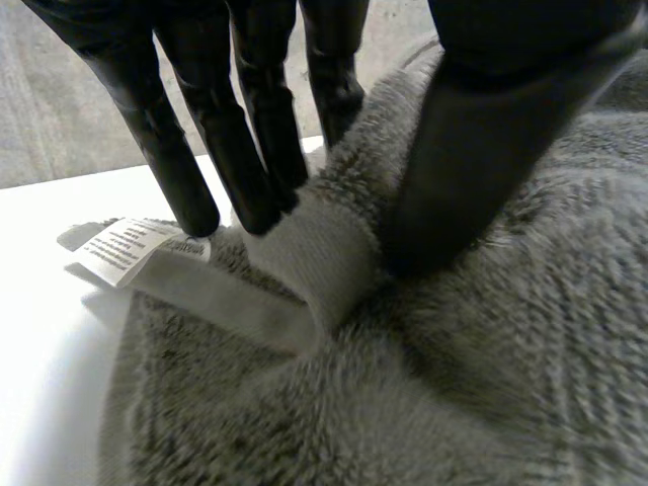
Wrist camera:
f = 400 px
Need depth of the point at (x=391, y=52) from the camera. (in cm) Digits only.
80.1
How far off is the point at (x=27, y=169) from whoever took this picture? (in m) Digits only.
0.472
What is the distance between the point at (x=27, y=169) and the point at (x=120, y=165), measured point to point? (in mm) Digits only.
104
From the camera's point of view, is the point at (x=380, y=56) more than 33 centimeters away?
Yes
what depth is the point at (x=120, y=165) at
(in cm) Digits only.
53.6
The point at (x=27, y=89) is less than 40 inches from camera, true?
Yes
